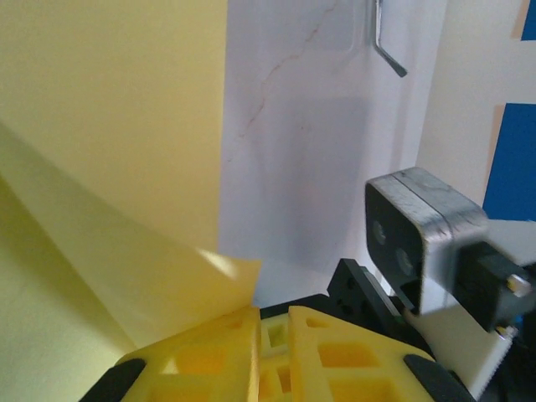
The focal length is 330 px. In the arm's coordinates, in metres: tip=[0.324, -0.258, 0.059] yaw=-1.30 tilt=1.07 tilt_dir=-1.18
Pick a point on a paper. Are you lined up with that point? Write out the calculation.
Paper: at (110, 126)
Going straight down, the gripper lands at: (181, 288)
Error right in the picture ≈ -0.012 m
Error up in the picture ≈ 0.054 m
Picture right, in the arm's axes = (cos(yaw), sin(yaw)) = (cos(-1.30), sin(-1.30)) = (0.267, -0.964)
Picture up, in the arm's axes = (-sin(yaw), cos(yaw)) = (0.964, 0.267)
Move = error right * picture right + error up * picture up = -0.012 * (0.267, -0.964) + 0.054 * (0.964, 0.267) = (0.049, 0.026) m
Target = tip + move = (0.324, -0.258) + (0.049, 0.026) = (0.373, -0.232) m
Distance to move = sqrt(0.049^2 + 0.026^2) = 0.055 m
Lined up (within 0.02 m)? 0.055 >= 0.02, so no
